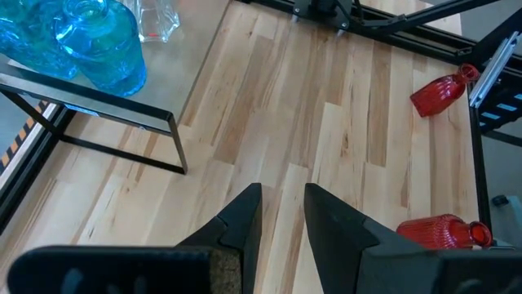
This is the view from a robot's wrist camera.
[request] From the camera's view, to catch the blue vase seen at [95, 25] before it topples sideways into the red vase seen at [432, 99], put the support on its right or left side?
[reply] right
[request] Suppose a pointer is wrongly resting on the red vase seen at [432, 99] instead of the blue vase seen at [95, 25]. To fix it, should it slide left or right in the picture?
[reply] left
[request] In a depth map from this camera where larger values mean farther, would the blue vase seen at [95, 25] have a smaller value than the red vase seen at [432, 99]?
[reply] yes
